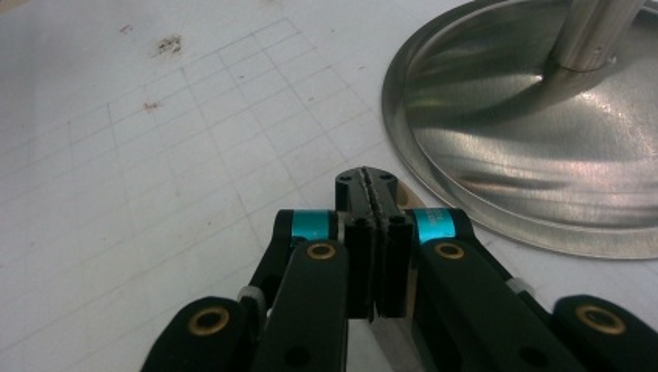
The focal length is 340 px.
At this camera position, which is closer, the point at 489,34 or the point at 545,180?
the point at 545,180

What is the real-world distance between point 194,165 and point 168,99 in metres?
0.056

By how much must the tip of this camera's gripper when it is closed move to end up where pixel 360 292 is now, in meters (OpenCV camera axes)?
(-0.002, 0.017, -0.037)

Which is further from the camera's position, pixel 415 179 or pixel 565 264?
pixel 415 179

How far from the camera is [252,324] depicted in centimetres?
6.1

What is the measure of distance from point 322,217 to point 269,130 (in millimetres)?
90

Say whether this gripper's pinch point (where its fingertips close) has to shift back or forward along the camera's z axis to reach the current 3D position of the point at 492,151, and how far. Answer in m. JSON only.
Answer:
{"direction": "forward", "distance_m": 0.018}

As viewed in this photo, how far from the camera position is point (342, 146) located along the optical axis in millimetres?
149

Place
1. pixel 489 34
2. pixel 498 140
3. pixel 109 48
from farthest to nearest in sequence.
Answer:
pixel 109 48
pixel 489 34
pixel 498 140

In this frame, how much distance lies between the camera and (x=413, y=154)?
137mm

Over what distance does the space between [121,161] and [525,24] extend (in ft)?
0.695

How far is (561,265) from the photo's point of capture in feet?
0.353

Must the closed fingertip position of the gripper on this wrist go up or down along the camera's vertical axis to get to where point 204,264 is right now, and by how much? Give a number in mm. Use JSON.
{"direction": "down", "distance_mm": 24}

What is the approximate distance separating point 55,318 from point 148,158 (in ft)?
0.252

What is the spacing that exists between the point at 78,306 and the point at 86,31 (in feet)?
0.719

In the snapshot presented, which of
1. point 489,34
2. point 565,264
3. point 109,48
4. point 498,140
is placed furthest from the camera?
point 109,48

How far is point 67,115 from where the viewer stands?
0.199m

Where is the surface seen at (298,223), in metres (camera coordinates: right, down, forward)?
(-0.007, 0.009, 0.083)

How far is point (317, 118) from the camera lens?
0.161 meters

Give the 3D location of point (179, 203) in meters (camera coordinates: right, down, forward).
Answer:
(-0.066, 0.008, 0.149)

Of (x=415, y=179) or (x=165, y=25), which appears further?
(x=165, y=25)

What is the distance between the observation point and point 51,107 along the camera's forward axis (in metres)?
0.207

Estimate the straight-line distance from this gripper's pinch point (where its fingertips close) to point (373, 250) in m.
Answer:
0.038

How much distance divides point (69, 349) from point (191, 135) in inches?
3.99

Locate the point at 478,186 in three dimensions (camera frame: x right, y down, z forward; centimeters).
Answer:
(5.5, 0.0, 12.4)

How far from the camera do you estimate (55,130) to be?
0.193 m

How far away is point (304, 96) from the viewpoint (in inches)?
6.71
